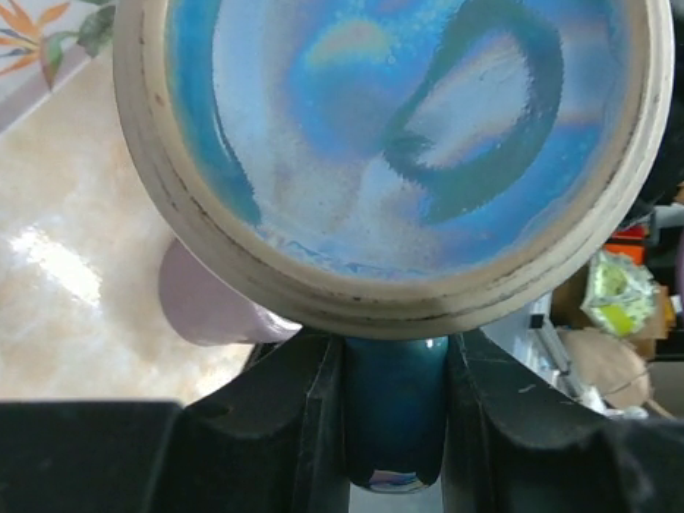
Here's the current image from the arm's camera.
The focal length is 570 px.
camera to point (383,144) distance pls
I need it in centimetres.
8.9
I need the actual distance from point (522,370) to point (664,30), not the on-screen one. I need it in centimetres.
5.8
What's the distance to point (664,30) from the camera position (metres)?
0.083
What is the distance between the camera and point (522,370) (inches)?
3.6
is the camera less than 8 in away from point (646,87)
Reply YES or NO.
YES
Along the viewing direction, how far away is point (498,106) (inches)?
3.4
